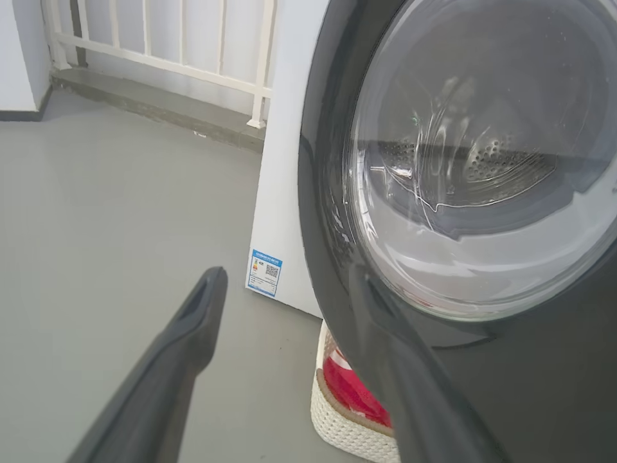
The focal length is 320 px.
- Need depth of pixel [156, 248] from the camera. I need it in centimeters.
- Approximately 78.4 centimeters.
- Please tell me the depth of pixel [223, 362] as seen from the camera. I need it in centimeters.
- Approximately 58.7 centimeters.
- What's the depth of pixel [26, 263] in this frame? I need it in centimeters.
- Approximately 65.3 centimeters.
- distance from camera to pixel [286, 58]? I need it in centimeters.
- Approximately 44.6 centimeters.
